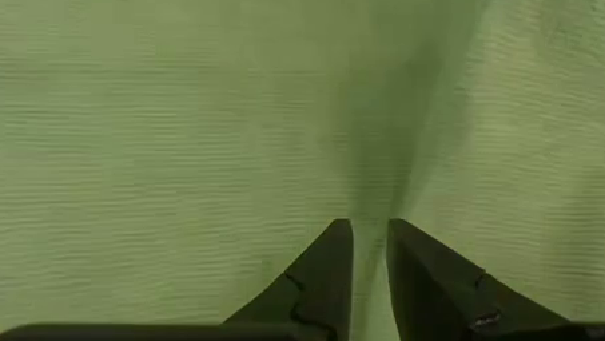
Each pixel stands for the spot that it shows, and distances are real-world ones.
Between the point at (504, 123) and the point at (342, 79), how far is it? Answer: The point at (342, 79) and the point at (504, 123) are 2.5 in apart.
The point at (342, 79) or the point at (87, 205): which one is farther away from the camera? Answer: Between the point at (342, 79) and the point at (87, 205), the more distant from the lens is the point at (342, 79).
Depth of the point at (505, 26) from the viewer? Answer: The distance between the lens and the point at (505, 26) is 5.1 in.
how about the point at (278, 14), is it farther than 2.7 in from the camera
Write 1 for yes and 0 for no. Answer: 1
Check: the point at (504, 123) nearer than 9 in to camera? Write 1 for yes and 0 for no. Answer: 1
Calculate the distance from the point at (278, 14) to the point at (87, 205). Answer: Measured in 3D, the distance from the point at (278, 14) to the point at (87, 205) is 3.8 in.
